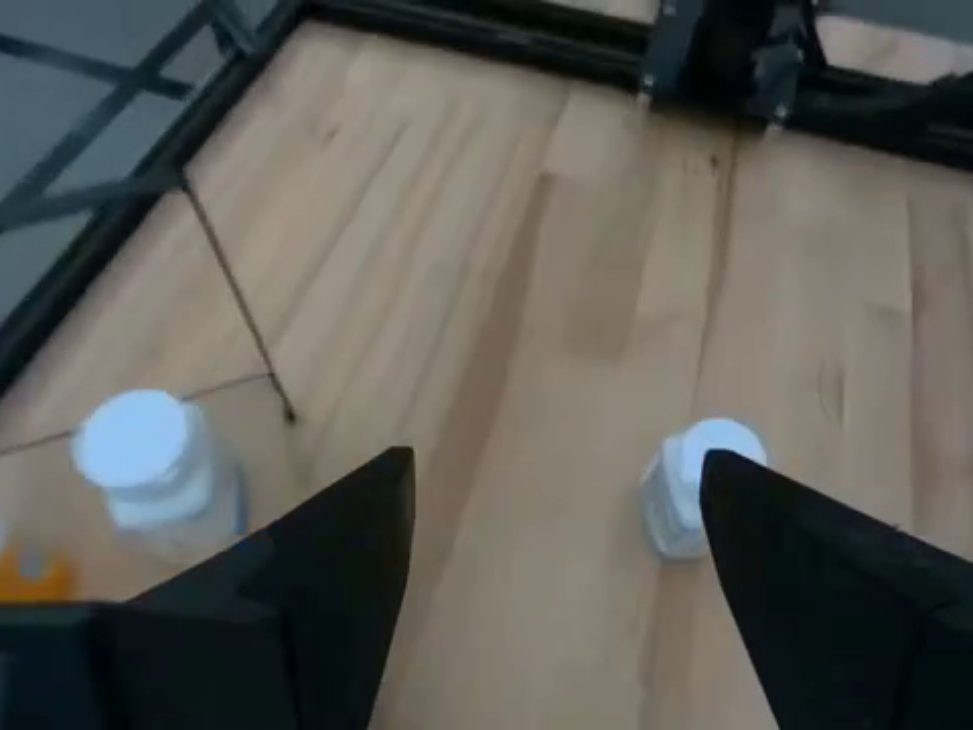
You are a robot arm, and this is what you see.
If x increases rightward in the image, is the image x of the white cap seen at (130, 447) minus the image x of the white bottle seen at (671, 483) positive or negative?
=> negative
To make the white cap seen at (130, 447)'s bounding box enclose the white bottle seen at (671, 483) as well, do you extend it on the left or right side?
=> right
